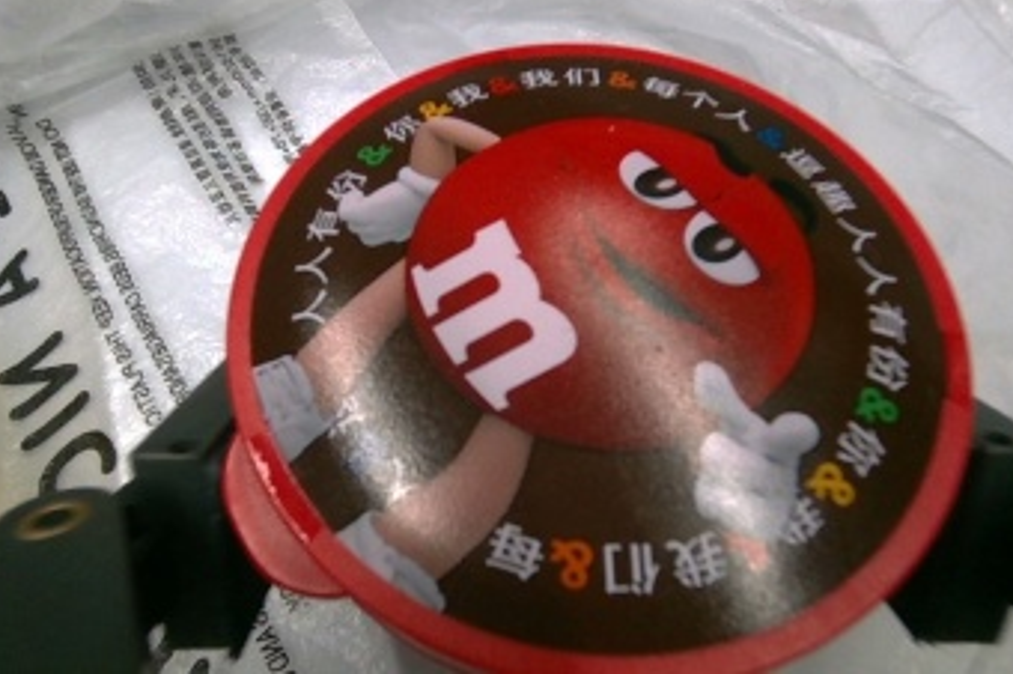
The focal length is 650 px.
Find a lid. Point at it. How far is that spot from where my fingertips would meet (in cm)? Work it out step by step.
Where the fingertips would meet: at (544, 354), depth ~ 11.2 cm
Lid: at (594, 350), depth ~ 5.0 cm
Forward = object depth - fingertip depth = 5.0 - 11.2 = -6.2 cm
Right of the fingertips ~ -0.1 cm
Down from the fingertips ~ -0.4 cm
Distance = sqrt(forward**2 + right**2 + down**2) = sqrt((-6.2)**2 + (-0.1)**2 + (-0.4)**2) = 6.2 cm
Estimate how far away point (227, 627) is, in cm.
6.4
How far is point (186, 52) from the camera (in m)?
0.171
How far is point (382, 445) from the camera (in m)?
0.047
